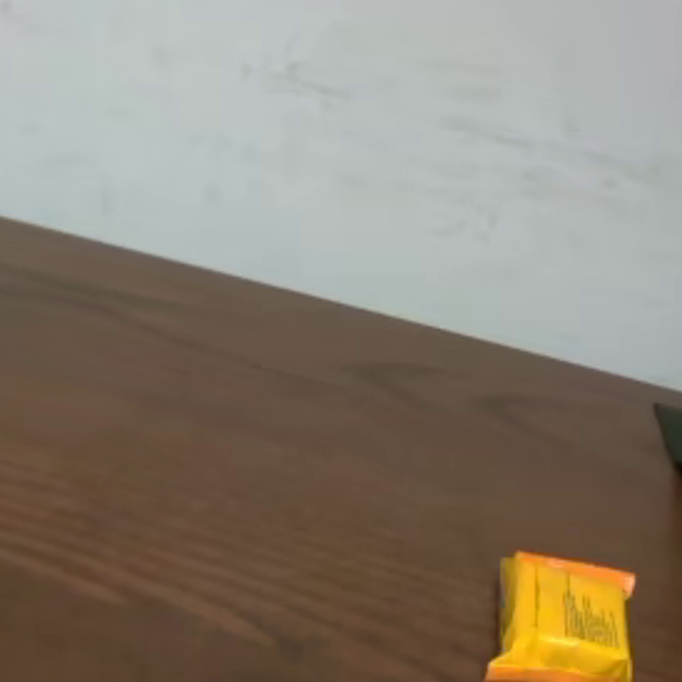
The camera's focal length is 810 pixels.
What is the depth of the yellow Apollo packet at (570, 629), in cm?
32.4
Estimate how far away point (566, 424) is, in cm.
53.8
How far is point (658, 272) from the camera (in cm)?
60.0
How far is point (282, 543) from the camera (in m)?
0.38
